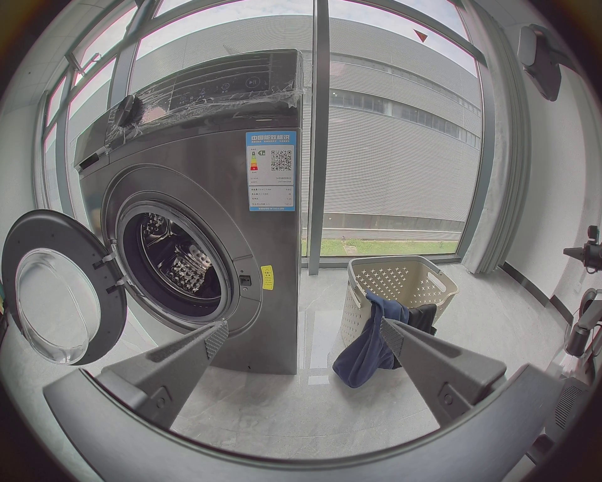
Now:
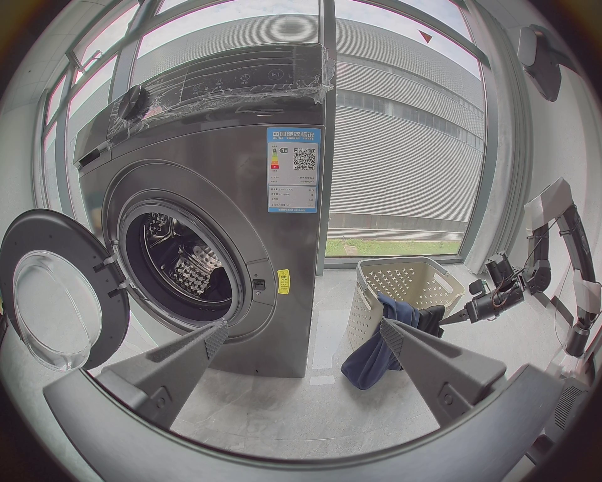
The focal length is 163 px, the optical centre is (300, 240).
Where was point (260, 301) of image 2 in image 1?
[247, 296]
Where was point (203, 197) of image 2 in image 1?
[192, 198]
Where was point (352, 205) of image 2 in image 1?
[348, 204]
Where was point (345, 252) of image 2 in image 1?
[345, 252]
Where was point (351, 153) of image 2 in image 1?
[348, 153]
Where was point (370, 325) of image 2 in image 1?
[360, 323]
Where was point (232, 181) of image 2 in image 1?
[217, 183]
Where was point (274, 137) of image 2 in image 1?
[253, 141]
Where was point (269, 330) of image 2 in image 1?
[258, 325]
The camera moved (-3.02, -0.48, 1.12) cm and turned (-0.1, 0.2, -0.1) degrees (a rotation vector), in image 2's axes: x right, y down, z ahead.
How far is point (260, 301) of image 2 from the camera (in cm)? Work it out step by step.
Same point in image 1: (247, 296)
Lens distortion: small
With the camera's turn undone = (247, 296) rotated by (0.1, -0.2, 0.1) degrees = (246, 296)
Shift in x = 246 - 260 = -14 px
Pixels from centre = 246 - 300 = -54 px
Depth = (focal length * move right - pixels from centre * move ahead) / shift = (163 * (-3.02) - (-54) * 1.12) / (-14) = (-492.26 - (-60.48)) / (-14) = -431.78 / (-14) = 30.8 cm
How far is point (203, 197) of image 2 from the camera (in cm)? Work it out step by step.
Same point in image 1: (192, 198)
Lens distortion: too large to triangulate
Depth by eye ~ 21.4 cm
